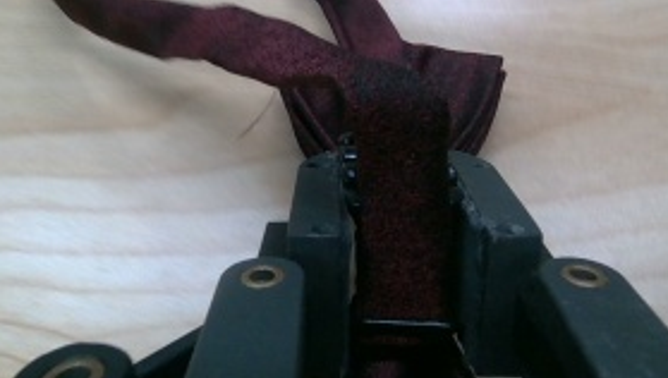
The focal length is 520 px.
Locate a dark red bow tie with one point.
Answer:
(389, 92)

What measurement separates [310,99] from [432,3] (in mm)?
61

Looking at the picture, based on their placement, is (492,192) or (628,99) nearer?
(492,192)

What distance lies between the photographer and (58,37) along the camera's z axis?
0.155 m

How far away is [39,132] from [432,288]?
0.375 feet

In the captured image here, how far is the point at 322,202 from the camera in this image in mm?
86

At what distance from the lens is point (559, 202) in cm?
12.3

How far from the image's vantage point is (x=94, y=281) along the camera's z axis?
12.2 cm

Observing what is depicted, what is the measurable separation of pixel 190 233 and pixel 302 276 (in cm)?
6.1

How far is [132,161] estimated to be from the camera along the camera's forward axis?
135 millimetres

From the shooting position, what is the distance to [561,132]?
0.427 ft

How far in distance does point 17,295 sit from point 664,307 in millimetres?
145

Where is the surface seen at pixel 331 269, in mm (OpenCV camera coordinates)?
(0, 12, 76)

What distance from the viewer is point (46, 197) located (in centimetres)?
13.2

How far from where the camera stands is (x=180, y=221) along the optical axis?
4.99 inches

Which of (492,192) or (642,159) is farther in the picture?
(642,159)

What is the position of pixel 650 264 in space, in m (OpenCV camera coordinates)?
(0.071, 0.017, 0.115)

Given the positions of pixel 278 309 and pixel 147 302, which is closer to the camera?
pixel 278 309
